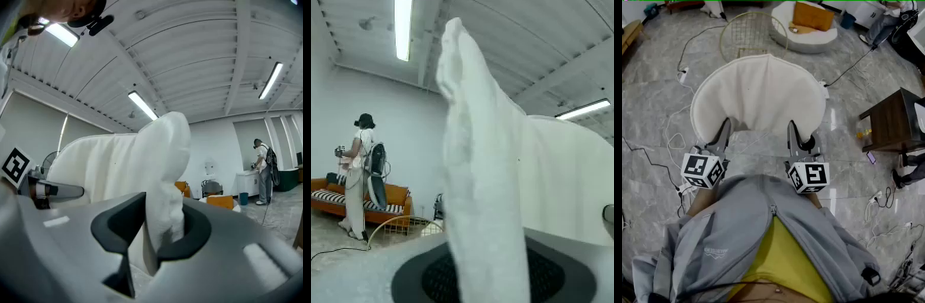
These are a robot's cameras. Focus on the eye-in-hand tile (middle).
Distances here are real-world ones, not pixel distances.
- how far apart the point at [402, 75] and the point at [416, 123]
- about 102.8 cm
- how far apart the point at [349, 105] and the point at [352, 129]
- about 47.3 cm
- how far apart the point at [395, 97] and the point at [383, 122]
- about 56.8 cm
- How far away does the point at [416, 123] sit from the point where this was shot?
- about 300.9 cm
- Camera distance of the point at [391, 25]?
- about 175.4 cm
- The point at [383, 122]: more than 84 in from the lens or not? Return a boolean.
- true
